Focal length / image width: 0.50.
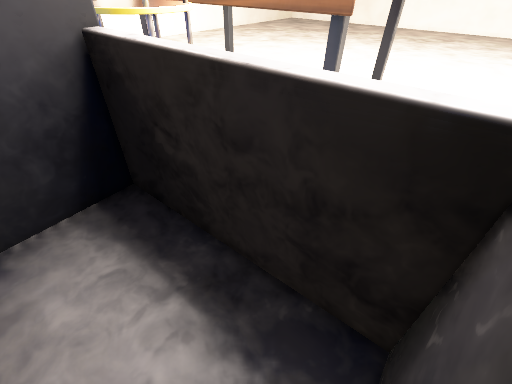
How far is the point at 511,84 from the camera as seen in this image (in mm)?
2610

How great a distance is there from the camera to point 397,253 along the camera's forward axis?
22.8 centimetres

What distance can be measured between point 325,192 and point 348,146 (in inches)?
2.04

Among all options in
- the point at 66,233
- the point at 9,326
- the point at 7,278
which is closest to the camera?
the point at 9,326

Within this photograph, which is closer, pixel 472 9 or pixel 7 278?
pixel 7 278

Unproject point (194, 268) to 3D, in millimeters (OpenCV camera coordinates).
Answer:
(-89, 110, 383)

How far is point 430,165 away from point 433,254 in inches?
3.00

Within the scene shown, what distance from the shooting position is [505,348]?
96 mm

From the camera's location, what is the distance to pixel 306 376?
28.0 centimetres

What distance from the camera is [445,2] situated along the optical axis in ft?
16.738

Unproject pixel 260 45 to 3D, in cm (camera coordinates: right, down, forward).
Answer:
(6.7, -219.2, 397.5)

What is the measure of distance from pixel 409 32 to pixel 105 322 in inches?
263.67

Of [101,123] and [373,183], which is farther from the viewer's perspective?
[101,123]

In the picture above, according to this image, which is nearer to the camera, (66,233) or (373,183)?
(373,183)

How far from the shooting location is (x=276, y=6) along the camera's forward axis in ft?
4.376

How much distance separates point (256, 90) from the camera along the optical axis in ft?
0.772

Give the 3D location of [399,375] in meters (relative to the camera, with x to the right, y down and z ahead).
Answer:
(0.116, 0.148, 0.214)

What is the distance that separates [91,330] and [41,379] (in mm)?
57

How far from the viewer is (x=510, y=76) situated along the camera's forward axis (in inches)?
111.59

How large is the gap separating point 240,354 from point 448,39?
6.180 m

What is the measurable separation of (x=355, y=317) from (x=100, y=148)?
465mm

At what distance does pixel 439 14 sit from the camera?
206.11 inches

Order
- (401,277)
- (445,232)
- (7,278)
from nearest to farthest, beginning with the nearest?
(445,232) < (401,277) < (7,278)
